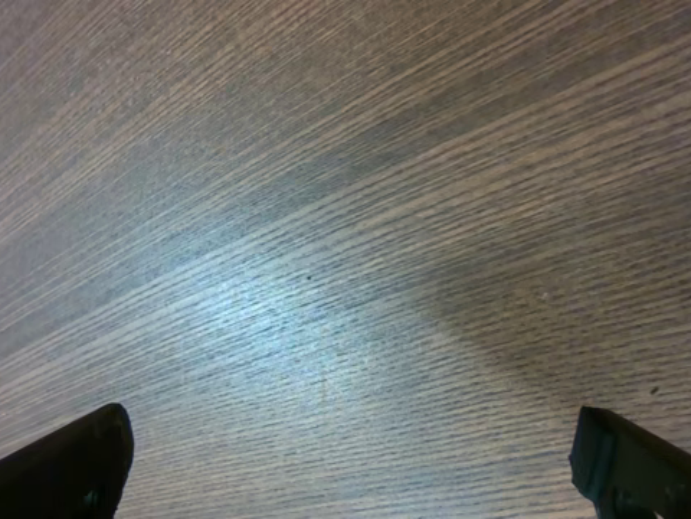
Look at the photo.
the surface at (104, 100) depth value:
21 cm
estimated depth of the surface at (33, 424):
25 cm
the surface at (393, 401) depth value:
15 cm
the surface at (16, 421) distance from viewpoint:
25 cm
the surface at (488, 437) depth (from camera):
14 cm
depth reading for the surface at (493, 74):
13 cm
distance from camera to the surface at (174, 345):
20 cm
